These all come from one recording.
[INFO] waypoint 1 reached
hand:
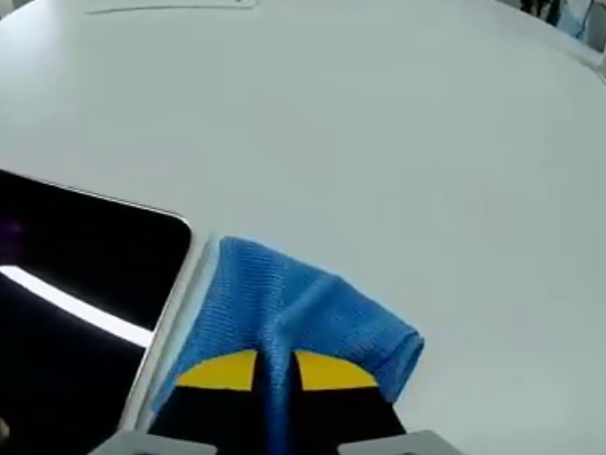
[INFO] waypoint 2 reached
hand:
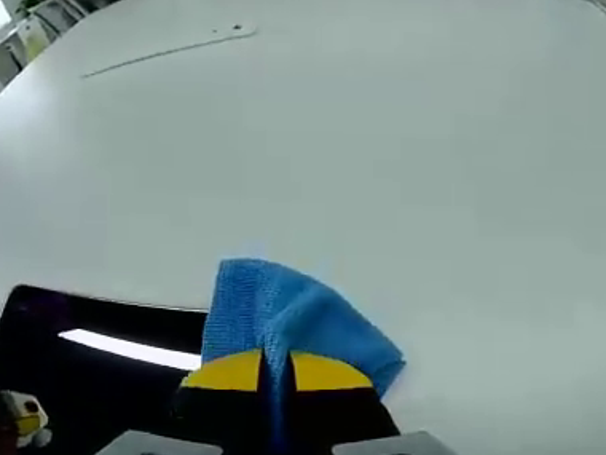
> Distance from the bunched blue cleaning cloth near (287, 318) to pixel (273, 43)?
Roughly 31.9 centimetres in a straight line.
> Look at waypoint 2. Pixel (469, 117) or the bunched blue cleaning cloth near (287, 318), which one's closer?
It looks like the bunched blue cleaning cloth near (287, 318) is nearer.
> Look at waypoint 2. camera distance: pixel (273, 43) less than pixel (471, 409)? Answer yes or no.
No.
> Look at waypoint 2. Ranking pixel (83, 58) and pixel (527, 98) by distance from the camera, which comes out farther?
That would be pixel (83, 58).
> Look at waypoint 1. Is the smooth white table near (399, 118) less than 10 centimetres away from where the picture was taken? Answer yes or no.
No.
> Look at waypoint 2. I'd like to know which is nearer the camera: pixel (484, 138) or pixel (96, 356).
Pixel (96, 356) is in front.
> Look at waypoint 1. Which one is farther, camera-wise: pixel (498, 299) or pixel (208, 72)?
pixel (208, 72)
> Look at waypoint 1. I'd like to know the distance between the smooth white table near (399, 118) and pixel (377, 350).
My estimate is 17.6 centimetres.
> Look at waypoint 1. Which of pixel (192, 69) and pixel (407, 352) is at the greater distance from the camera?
Pixel (192, 69), by depth.
